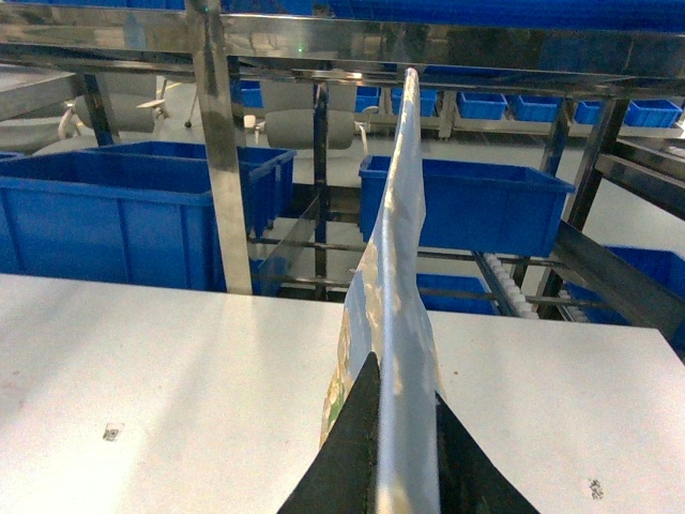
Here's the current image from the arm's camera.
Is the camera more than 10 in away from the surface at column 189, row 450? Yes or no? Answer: yes
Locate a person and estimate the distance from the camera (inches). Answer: I'd need a view that shows the person, and this one doesn't.
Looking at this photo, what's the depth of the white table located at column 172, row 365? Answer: 19.5 in
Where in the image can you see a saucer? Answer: I'd need a view that shows the saucer, and this one doesn't.
